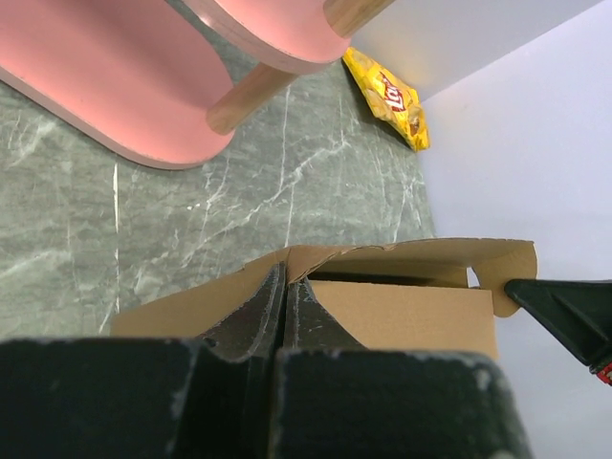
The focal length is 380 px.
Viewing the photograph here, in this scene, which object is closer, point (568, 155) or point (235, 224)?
point (235, 224)

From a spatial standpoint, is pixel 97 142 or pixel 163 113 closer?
pixel 97 142

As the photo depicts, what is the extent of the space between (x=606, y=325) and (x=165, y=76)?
42.8cm

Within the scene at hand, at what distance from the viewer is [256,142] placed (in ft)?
1.514

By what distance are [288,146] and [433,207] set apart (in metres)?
0.399

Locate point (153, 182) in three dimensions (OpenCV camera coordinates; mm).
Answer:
(-143, -47, 352)

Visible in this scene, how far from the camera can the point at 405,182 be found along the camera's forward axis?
714 mm

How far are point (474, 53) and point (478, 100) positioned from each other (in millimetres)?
91

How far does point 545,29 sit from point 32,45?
0.782 metres

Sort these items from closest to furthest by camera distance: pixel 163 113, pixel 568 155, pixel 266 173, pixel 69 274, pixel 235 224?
pixel 69 274, pixel 163 113, pixel 235 224, pixel 266 173, pixel 568 155

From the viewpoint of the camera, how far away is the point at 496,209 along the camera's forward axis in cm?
70.9

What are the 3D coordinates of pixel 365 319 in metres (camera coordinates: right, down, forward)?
(0.032, 0.046, 0.195)

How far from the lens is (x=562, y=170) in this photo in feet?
2.089

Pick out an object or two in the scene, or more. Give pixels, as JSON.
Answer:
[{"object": "box", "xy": [411, 316]}]

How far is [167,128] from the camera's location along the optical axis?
1.131ft

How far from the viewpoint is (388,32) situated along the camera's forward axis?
0.656 metres

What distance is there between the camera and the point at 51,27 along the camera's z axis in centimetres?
29.5

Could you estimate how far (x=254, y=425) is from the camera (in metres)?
0.063
